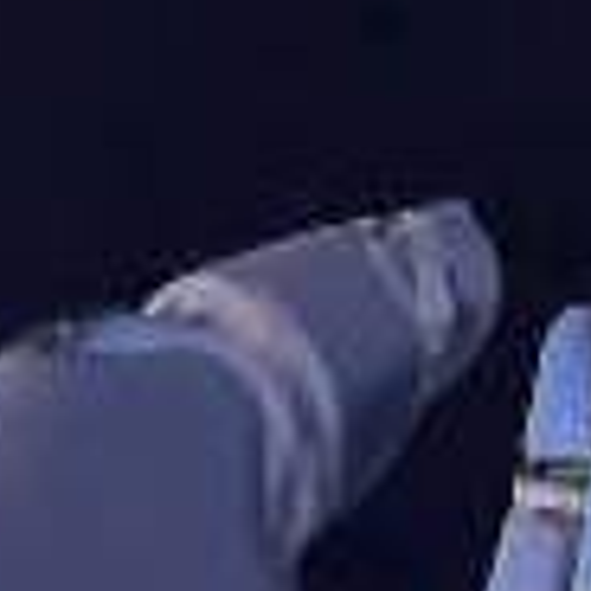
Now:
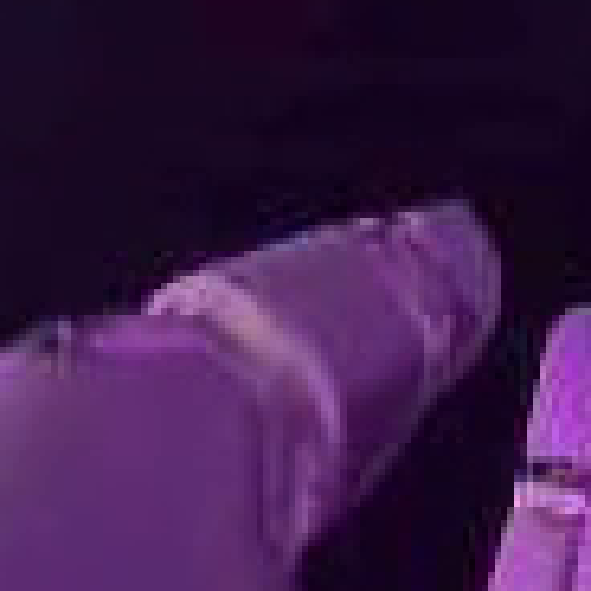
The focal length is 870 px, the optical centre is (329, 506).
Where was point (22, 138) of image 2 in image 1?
[17, 140]
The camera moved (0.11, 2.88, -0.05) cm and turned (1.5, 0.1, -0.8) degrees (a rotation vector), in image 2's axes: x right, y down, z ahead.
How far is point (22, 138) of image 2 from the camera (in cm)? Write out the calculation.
Match in image 1: (17, 140)
Lens distortion: too large to triangulate
Depth ≈ 109.5 cm
